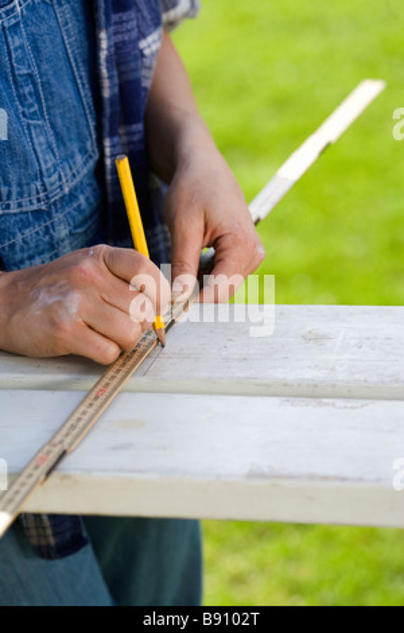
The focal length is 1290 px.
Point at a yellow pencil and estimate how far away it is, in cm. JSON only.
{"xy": [136, 225], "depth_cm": 99.6}
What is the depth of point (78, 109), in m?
1.117
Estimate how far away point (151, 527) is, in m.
1.220
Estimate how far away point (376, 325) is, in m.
0.991
